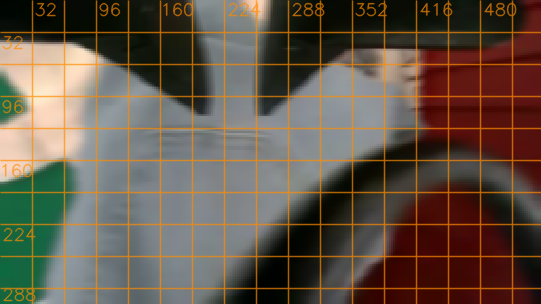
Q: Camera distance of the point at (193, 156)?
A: About 18.5 cm.
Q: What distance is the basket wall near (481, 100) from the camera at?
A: Depth: 19.2 cm.
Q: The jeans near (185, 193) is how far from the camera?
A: Its depth is about 18.3 cm.
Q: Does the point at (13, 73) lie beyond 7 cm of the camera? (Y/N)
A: Y
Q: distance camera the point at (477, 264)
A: I'd estimate 17.5 cm.
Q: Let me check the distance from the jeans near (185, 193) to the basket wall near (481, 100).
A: Approximately 21.6 cm.
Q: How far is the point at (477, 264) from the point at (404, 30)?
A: Approximately 20.4 cm.
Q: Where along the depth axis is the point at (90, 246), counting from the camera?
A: Estimated at 17.0 cm.
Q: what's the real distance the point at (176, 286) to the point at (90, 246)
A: ~6.0 cm
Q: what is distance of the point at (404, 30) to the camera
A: Around 3.5 cm.
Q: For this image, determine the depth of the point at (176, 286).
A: Around 18.0 cm.
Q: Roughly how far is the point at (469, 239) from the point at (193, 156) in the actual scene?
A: About 19.5 cm apart.
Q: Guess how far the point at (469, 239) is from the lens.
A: I'd estimate 18.3 cm.
